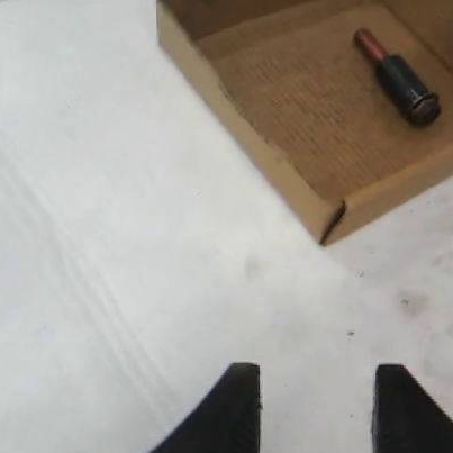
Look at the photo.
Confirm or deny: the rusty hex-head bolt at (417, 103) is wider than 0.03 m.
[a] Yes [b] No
b
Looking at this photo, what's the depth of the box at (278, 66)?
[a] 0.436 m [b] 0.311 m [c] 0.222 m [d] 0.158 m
b
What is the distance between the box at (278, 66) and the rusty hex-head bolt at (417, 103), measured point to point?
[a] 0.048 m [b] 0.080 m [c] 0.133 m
b
